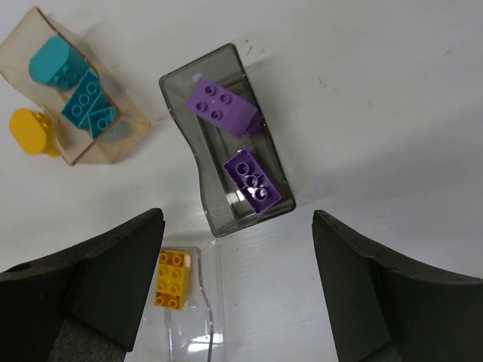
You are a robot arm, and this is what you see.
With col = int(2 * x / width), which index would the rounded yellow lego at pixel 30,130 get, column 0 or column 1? column 0
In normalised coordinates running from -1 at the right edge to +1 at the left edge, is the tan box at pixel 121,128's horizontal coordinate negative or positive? positive
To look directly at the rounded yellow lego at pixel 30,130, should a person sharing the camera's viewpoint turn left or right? left
